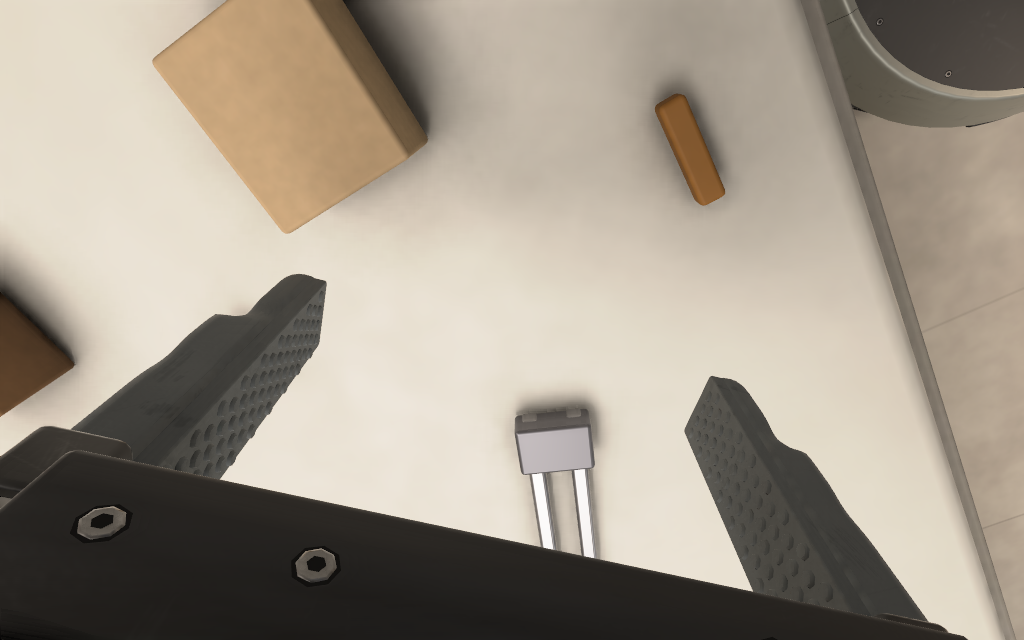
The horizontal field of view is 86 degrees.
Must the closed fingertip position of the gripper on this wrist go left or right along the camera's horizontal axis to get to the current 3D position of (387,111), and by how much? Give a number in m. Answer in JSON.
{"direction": "left", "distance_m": 0.039}

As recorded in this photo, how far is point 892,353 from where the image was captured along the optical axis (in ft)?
0.774

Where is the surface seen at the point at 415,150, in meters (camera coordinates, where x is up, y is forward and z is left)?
(0.055, 0.178, 0.031)

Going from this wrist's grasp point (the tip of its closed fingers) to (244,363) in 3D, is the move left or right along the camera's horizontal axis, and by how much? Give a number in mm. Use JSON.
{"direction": "left", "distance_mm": 51}

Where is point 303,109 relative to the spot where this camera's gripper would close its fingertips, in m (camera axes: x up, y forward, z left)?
(0.073, 0.009, 0.062)

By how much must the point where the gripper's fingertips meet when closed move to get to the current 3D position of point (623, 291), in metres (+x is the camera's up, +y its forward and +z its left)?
(0.023, 0.074, -0.045)

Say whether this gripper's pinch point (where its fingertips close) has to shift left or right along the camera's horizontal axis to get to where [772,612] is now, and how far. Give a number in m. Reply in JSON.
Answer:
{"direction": "right", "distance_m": 0.030}

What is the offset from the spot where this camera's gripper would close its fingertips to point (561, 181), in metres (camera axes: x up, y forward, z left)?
(0.063, 0.055, -0.018)

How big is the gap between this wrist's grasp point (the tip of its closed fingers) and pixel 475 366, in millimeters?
92

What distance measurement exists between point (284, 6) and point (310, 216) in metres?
0.058

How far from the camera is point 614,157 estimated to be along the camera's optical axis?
0.668 feet

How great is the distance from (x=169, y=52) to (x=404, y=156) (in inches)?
2.77

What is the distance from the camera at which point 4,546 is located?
0.049 meters

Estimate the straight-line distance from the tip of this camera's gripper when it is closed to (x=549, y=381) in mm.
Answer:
95

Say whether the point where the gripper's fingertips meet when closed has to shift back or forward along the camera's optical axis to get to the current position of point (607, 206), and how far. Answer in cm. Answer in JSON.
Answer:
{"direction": "forward", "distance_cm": 5.9}

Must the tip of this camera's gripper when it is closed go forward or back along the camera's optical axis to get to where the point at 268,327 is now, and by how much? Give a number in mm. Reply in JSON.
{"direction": "back", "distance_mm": 36}

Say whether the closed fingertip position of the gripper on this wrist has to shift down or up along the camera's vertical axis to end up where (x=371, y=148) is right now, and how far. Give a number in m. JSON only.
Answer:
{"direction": "up", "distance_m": 0.063}

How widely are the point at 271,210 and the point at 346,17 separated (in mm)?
67

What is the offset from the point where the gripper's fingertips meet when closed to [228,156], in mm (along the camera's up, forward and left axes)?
(61, 15, 87)

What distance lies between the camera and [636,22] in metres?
0.185
